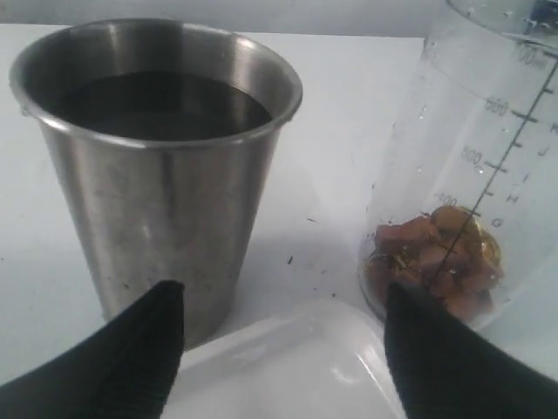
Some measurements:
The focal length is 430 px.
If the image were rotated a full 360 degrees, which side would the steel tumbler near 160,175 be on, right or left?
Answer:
left
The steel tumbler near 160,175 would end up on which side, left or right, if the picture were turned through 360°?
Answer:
left
